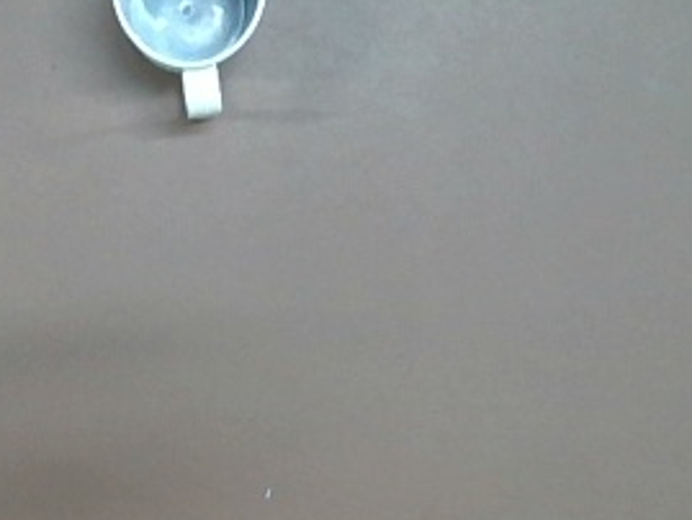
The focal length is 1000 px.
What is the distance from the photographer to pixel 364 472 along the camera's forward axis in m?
0.681

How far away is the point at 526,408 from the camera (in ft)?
2.276

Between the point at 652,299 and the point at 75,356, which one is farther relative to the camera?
the point at 652,299

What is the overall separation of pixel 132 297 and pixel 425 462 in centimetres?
22.8

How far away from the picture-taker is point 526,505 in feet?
2.305

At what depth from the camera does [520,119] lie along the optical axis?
0.669 metres

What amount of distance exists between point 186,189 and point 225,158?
32 mm

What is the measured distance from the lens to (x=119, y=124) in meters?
0.628

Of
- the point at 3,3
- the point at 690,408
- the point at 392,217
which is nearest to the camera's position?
the point at 3,3

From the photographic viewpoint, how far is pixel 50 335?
636 mm

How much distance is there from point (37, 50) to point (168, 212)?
131mm

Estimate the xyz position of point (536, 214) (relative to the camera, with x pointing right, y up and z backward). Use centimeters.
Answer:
(12.0, 2.8, -67.9)

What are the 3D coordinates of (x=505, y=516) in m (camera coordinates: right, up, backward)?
(0.108, -0.177, -0.701)

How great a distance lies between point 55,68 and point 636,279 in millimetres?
402

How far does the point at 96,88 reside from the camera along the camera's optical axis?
623 mm

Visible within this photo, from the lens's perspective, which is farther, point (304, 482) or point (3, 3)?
point (304, 482)

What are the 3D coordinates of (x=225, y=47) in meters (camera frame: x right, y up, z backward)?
(-0.074, 0.128, -0.612)

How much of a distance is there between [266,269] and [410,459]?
6.46 inches

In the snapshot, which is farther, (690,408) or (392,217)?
(690,408)

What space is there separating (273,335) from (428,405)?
11.5cm

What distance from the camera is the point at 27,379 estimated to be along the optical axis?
25.05 inches

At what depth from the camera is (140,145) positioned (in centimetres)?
63.2

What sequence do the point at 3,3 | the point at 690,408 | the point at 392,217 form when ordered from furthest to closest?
1. the point at 690,408
2. the point at 392,217
3. the point at 3,3
